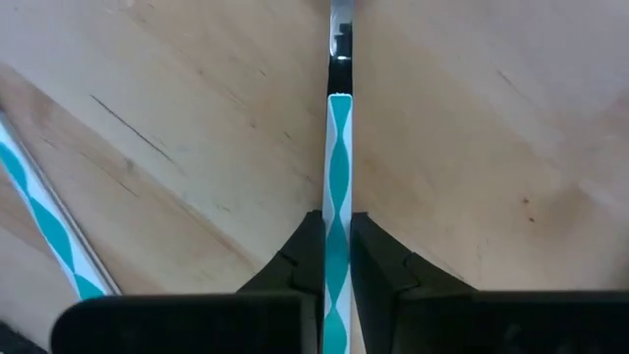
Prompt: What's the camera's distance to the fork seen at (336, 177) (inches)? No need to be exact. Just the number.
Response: 4

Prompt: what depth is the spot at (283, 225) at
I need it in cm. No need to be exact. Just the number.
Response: 12

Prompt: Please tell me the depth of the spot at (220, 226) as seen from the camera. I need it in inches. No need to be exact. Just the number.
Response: 5

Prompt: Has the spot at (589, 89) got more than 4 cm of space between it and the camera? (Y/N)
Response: Y.

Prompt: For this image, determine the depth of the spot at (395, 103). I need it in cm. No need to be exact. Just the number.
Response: 10

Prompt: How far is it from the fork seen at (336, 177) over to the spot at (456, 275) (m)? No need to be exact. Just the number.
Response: 0.06

